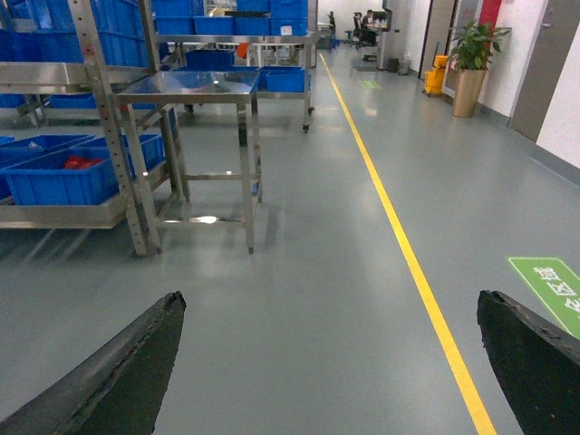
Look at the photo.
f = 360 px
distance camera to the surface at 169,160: 217.2 centimetres
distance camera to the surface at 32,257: 179.0 centimetres
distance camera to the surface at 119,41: 168.4 centimetres
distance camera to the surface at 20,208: 148.5 centimetres
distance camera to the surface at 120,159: 151.7 centimetres
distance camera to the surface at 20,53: 168.8 centimetres
